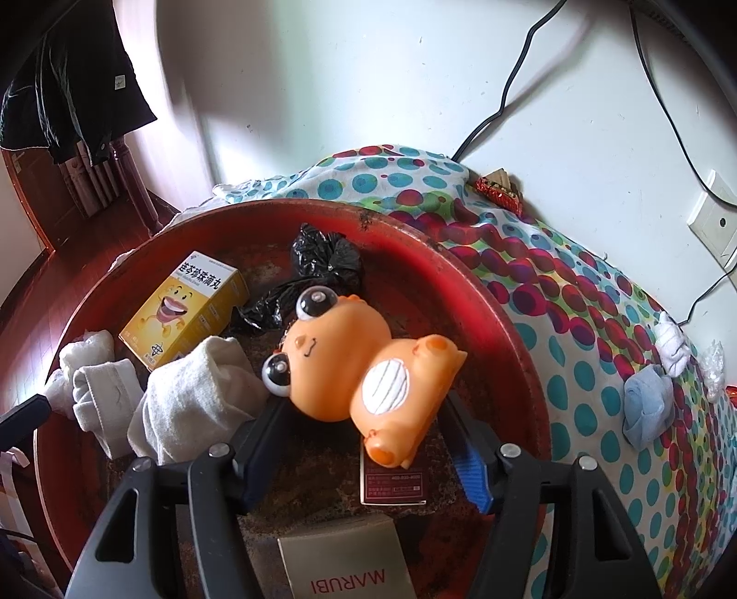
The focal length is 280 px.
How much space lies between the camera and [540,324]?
185 mm

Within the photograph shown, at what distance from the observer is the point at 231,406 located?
0.100 m

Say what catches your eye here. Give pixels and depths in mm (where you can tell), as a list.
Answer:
- round red tray (491, 338): 149 mm
- yellow medicine box (184, 313): 147 mm
- orange toy frog (359, 363): 97 mm
- red wrapper (500, 189): 274 mm
- small dark red box (391, 483): 104 mm
- white wall (460, 69)

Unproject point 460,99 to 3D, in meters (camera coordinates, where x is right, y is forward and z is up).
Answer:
(0.112, 0.240, 0.254)

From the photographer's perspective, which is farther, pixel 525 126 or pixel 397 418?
pixel 525 126

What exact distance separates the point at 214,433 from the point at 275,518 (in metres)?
0.058

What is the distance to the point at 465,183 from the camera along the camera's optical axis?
28.4 cm

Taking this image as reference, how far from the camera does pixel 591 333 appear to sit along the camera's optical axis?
7.26 inches

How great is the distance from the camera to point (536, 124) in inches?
8.17

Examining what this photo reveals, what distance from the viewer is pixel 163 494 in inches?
2.24

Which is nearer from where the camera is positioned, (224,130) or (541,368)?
(541,368)

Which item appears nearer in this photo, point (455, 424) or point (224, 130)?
point (455, 424)

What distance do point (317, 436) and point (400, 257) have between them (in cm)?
12.8

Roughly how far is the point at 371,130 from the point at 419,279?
289mm

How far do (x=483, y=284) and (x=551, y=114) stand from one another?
233 millimetres

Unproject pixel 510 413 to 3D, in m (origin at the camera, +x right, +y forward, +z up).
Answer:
(0.078, 0.130, -0.051)

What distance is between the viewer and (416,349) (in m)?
0.088

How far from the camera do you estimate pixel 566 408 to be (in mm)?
150
